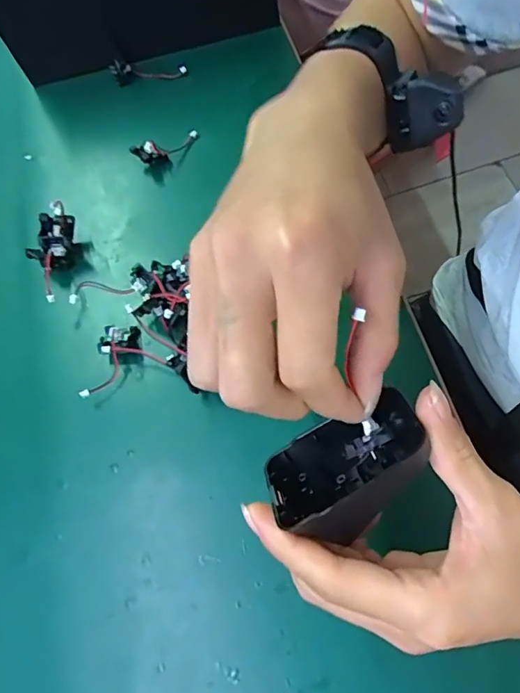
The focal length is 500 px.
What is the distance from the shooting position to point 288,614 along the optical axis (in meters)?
0.261

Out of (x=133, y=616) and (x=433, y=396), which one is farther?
(x=133, y=616)

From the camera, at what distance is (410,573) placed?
0.618 feet

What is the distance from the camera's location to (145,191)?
1.362 ft

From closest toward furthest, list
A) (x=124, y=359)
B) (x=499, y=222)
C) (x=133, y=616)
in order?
1. (x=133, y=616)
2. (x=124, y=359)
3. (x=499, y=222)

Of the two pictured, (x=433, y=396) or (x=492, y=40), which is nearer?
(x=433, y=396)

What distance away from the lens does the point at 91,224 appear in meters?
0.394

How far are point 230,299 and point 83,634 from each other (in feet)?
0.695

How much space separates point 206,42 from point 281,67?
0.272 ft

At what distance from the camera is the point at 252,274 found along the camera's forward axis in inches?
6.43

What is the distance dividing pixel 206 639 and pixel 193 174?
331 millimetres

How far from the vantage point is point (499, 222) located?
396 millimetres

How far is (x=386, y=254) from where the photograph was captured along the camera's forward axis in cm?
18.5

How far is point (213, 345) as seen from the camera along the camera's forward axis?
0.593 ft

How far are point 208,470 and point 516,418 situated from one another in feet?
0.705

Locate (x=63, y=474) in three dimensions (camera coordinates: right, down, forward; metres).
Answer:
(-0.115, 0.077, 0.319)

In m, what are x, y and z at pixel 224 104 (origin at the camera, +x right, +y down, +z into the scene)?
(-0.027, -0.205, 0.433)

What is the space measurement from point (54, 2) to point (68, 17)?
0.54 inches

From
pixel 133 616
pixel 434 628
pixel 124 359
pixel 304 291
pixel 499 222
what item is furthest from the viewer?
pixel 499 222

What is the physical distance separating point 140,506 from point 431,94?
0.278m

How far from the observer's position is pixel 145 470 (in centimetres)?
30.6

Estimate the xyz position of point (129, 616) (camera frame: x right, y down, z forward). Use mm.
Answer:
(-66, 141, 272)

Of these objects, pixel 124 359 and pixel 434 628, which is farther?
pixel 124 359
